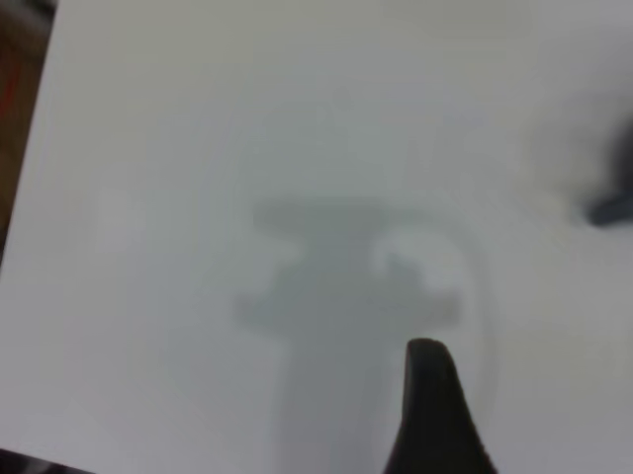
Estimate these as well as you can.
The distance between the lens and pixel (574,250) is 44.6 centimeters.
Pixel (419,258) lies at roughly 45.5 centimeters from the camera.
Pixel (257,187) and pixel (61,430) sit about 24.1 centimeters from each other.
Pixel (61,430) appears at a camera distance of 47.2 centimeters.
Pixel (548,445) has a depth from the camera of 44.1 centimeters.
